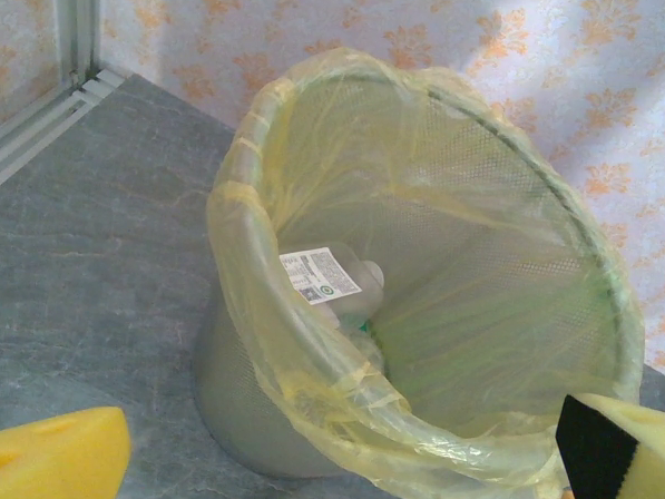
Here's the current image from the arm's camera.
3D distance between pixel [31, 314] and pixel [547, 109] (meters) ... 0.56
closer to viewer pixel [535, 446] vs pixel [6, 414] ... pixel [535, 446]
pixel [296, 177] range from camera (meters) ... 0.34
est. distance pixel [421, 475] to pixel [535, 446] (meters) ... 0.05
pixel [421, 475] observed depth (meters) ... 0.19
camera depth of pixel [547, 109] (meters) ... 0.48
